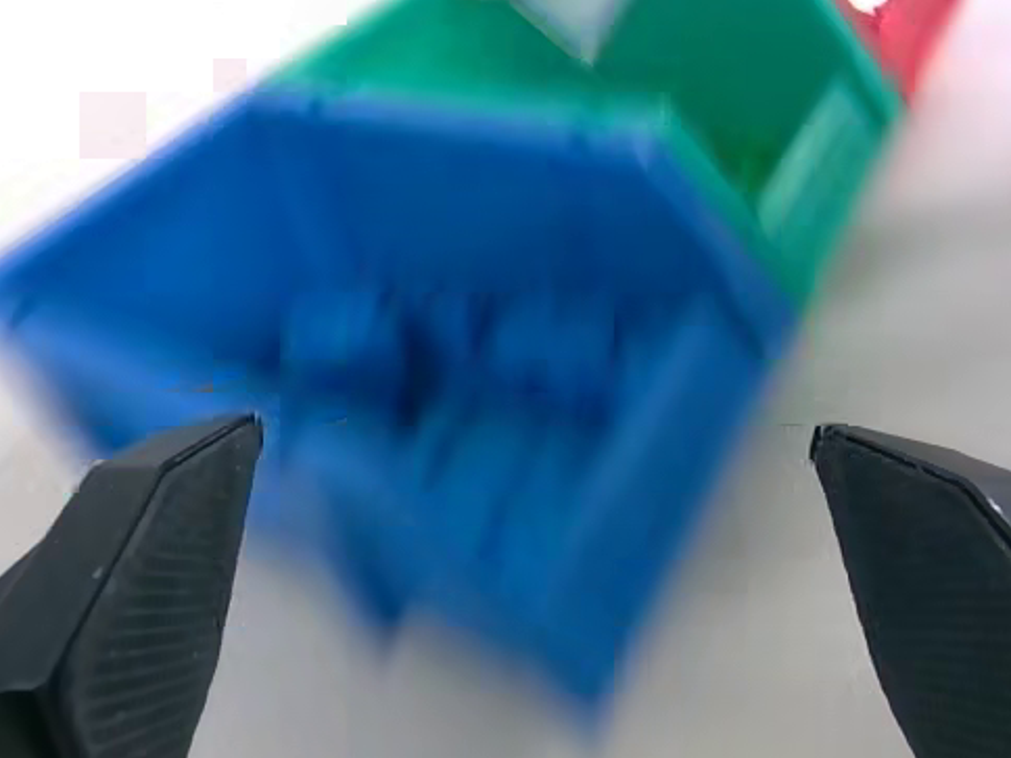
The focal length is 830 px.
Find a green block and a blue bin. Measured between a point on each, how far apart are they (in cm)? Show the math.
Green block: at (798, 163), depth ≈ 23.4 cm
Blue bin: at (502, 345), depth ≈ 22.7 cm
Difference across the image ≈ 10.0 cm
Depth difference = 23.4 − 22.7 = 0.7 cm
Total distance = √(difference across the image² + depth difference²) = √(10.0² + 0.7²) = 10.0 cm
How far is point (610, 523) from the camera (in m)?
0.161
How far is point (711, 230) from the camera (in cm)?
19.4
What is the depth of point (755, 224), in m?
0.210
